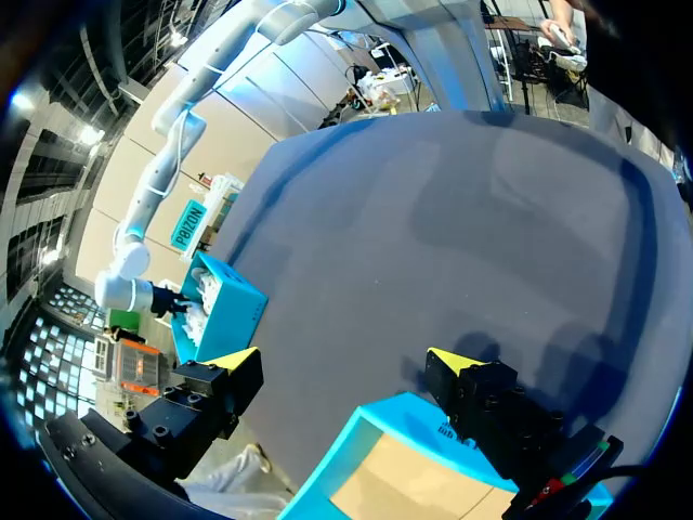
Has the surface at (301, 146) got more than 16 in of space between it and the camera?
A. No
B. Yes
B.
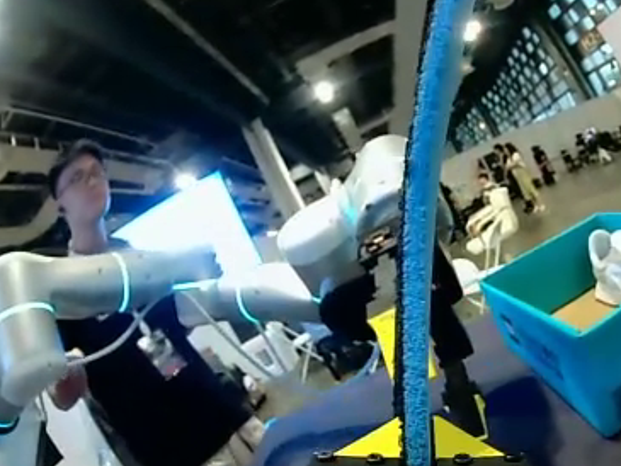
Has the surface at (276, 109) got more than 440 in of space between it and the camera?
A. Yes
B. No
B.
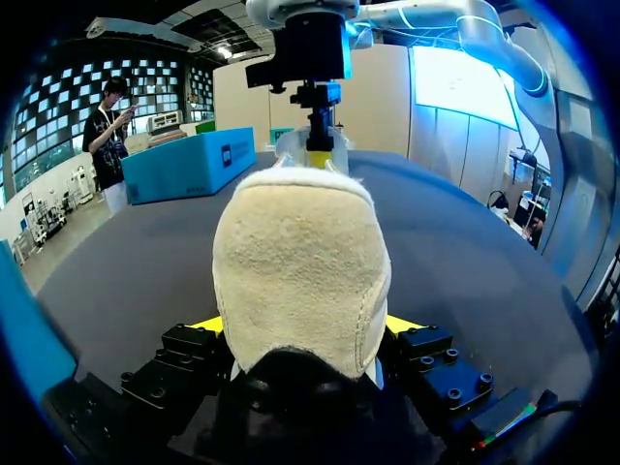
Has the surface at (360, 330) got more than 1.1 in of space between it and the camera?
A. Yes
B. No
A.
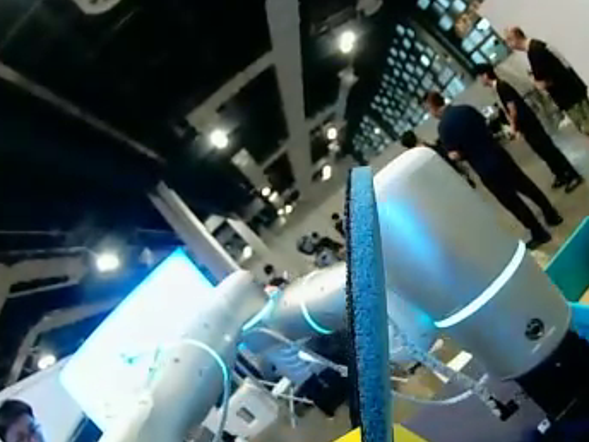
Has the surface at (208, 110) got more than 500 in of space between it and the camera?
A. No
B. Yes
A.
